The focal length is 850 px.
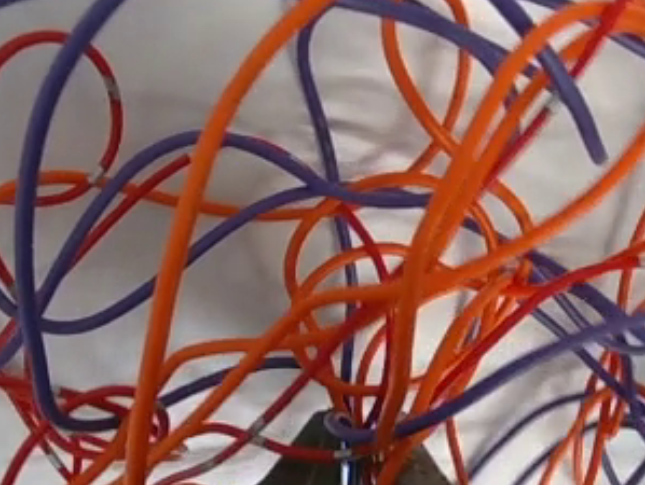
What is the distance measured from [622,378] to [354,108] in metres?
0.086

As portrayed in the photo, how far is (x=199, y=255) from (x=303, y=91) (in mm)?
34

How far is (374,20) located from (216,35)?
24 millimetres

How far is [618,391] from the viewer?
0.563 feet

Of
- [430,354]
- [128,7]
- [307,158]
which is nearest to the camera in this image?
[128,7]

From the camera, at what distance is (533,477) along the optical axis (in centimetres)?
18.2

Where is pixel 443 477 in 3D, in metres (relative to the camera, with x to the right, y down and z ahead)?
(0.015, 0.030, 0.105)

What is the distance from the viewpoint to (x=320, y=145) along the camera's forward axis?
13.8cm

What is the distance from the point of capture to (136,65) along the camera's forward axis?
12.0 centimetres

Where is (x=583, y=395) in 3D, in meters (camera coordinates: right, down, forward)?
(0.055, 0.032, 0.175)

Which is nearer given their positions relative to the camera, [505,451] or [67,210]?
[67,210]

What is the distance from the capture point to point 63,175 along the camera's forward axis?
12.6cm

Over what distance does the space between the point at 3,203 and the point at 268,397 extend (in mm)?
64

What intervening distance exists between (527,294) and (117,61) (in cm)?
8.1

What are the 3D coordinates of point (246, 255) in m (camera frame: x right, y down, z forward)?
(-0.013, 0.003, 0.151)

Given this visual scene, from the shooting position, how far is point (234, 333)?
0.156 metres

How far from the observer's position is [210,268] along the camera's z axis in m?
0.150

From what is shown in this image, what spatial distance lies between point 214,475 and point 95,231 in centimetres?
6.0

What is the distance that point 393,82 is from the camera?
0.443 ft

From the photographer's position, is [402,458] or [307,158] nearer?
[402,458]

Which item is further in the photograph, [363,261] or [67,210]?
[363,261]

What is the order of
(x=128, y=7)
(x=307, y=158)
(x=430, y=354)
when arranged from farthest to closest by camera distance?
(x=430, y=354)
(x=307, y=158)
(x=128, y=7)

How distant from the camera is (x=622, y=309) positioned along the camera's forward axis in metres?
0.164
